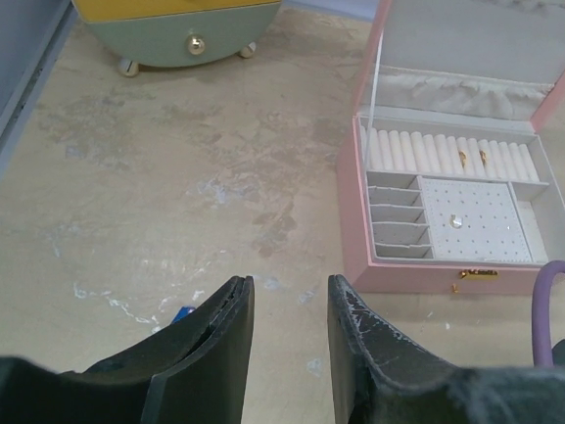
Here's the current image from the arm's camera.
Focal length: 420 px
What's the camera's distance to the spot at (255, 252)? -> It's roughly 44.7 centimetres from the lens.
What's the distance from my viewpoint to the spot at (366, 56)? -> Roughly 40.8 centimetres from the viewpoint.
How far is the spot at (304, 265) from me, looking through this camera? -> Close to 44.7 centimetres.
